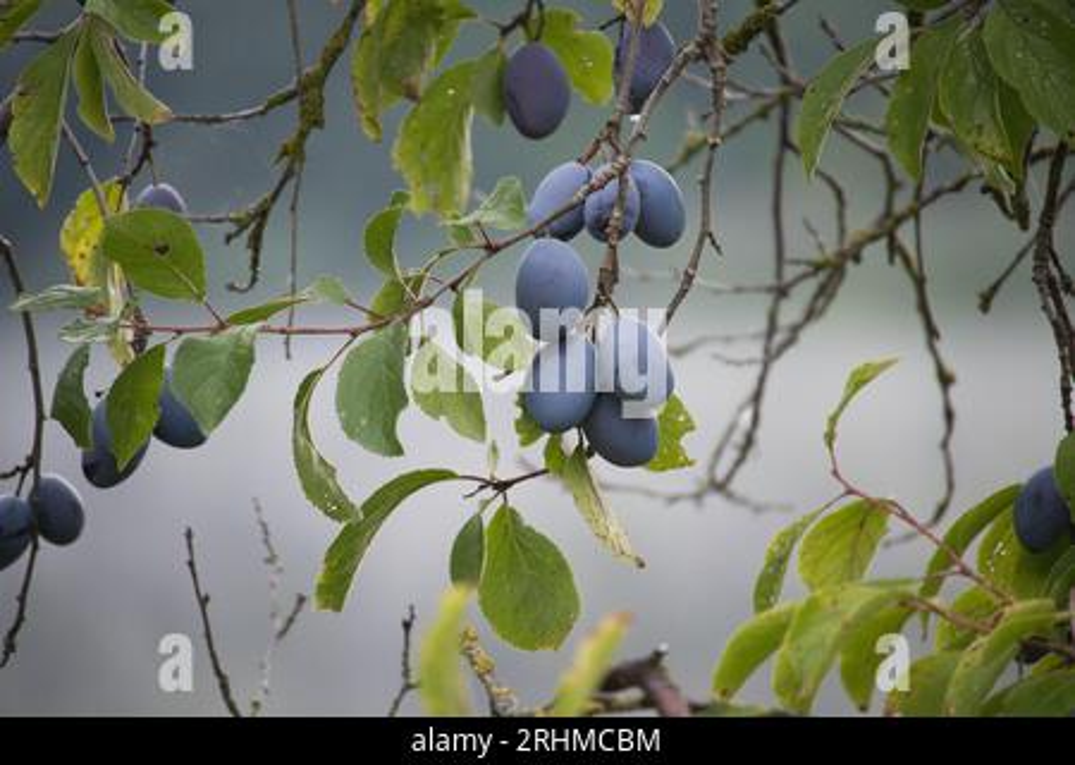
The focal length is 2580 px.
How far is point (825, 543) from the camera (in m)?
1.046
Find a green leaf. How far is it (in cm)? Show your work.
Pixel: (41, 115)
Edge pixels: (27, 190), (60, 37)
Size in the image = √((60 - 27)² + (190 - 37)²) = 157 px
Physical size ≈ 6.8 cm
Distance = focal length · physical size / size in the image = 2580 · 6.8 / 157 = 111.7 cm
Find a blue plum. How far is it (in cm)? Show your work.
Pixel: (550, 285)
Edge pixels: (548, 338), (553, 240)
Size in the image = √((553 - 548)² + (338 - 240)²) = 98 px
Physical size ≈ 3.7 cm
Distance = focal length · physical size / size in the image = 2580 · 3.7 / 98 = 97.4 cm
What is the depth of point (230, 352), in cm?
97.6
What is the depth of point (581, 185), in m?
1.013
